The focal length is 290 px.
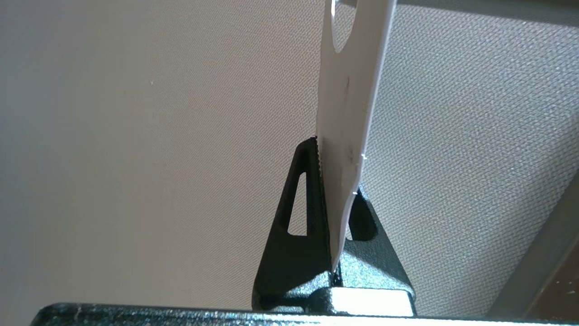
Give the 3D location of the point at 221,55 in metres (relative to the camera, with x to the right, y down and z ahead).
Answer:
(-0.041, -0.065, 0.171)

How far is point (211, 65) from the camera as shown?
17.6 cm

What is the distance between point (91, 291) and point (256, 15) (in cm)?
33.6

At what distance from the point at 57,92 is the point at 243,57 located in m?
0.24

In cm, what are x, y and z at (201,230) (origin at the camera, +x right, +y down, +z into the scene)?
(-6.4, 4.6, 21.0)

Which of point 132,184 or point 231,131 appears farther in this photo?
point 132,184

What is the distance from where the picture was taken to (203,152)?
0.19 m

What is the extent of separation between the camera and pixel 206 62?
0.18 metres

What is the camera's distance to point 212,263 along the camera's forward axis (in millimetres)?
210

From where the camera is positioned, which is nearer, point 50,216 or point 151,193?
point 151,193

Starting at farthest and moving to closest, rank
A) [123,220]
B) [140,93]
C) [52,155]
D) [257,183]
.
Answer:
[52,155]
[123,220]
[140,93]
[257,183]

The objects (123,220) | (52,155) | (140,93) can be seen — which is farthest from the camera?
(52,155)

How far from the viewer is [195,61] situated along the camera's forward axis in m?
0.18

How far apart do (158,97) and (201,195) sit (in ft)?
0.25

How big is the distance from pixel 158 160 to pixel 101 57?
0.10 meters

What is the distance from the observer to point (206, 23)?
0.17 m

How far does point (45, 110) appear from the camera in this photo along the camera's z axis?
0.31 m

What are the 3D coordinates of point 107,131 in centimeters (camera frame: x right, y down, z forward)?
(-15.8, -3.0, 25.0)

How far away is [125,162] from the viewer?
24.3 cm

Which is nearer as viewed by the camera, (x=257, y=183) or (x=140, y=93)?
(x=257, y=183)

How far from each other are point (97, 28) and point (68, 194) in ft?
0.60

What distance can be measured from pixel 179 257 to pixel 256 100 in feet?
0.47

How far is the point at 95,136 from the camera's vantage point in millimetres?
262
